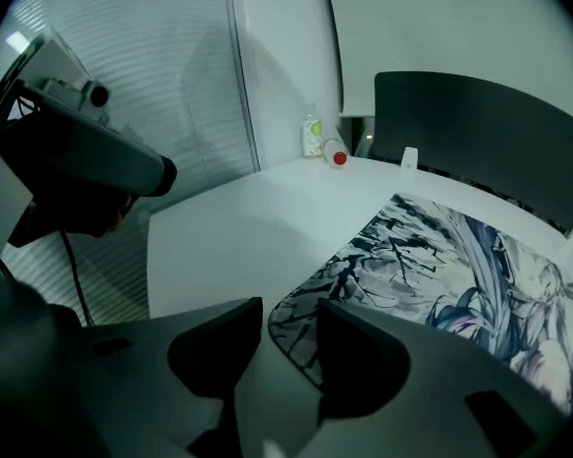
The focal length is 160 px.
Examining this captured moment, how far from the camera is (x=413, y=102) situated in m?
0.25

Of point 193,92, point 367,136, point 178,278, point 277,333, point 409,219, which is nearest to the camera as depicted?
point 277,333

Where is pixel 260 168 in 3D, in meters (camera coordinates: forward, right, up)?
(0.462, -0.083, 0.190)

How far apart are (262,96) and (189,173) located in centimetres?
29.5

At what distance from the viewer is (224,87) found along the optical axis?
1.010 ft

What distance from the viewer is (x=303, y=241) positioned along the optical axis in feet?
0.57

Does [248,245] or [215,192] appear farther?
[215,192]

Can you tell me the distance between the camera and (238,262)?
16.1cm

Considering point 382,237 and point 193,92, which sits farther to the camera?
point 193,92

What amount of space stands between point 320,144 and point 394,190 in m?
0.31

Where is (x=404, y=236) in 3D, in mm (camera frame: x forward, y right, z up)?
(157, 137, -10)

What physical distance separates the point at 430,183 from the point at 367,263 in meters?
0.30

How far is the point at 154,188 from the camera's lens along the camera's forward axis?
65 mm

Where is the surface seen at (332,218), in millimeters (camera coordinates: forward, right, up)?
(203, 61, 13)

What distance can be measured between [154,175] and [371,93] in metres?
0.70

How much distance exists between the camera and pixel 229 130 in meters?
0.37

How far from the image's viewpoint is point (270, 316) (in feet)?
0.36

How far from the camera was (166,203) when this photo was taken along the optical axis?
1.117 feet

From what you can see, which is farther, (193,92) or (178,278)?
(193,92)

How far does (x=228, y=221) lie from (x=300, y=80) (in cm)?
53.5

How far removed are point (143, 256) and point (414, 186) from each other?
665 mm

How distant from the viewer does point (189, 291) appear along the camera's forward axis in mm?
135

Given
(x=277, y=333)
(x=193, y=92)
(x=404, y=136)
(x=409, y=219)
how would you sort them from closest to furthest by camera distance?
(x=277, y=333) → (x=409, y=219) → (x=193, y=92) → (x=404, y=136)
